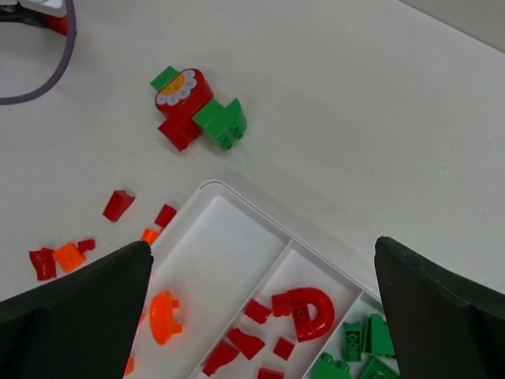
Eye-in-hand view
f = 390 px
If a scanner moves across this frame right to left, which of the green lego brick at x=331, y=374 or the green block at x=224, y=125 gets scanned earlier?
the green lego brick
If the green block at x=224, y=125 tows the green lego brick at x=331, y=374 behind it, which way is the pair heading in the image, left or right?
left
